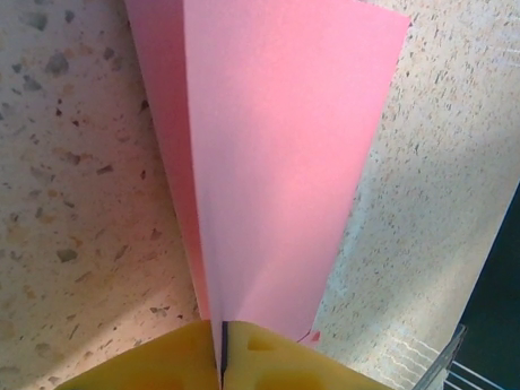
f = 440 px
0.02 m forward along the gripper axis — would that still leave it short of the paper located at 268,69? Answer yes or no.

yes

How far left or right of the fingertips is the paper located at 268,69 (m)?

right 0.010 m

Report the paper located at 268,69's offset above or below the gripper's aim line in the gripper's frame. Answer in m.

up 0.050 m

